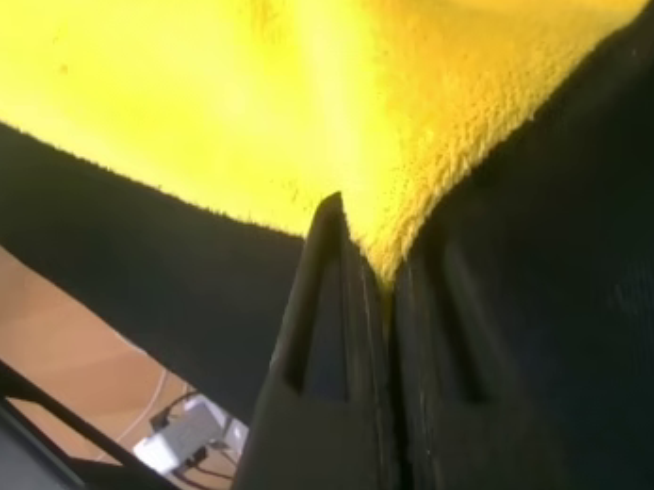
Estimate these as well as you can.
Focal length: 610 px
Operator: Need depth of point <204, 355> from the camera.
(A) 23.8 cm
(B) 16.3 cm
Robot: (A) 23.8 cm
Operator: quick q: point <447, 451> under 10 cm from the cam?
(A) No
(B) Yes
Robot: (B) Yes
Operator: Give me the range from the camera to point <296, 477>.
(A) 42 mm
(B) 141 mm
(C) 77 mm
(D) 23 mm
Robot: (C) 77 mm
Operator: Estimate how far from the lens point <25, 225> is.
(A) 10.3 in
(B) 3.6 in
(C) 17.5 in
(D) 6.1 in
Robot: (A) 10.3 in
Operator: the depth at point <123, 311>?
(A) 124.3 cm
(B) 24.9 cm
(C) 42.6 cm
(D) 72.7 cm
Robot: (B) 24.9 cm
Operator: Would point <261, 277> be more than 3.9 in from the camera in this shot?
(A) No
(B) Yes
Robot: (B) Yes
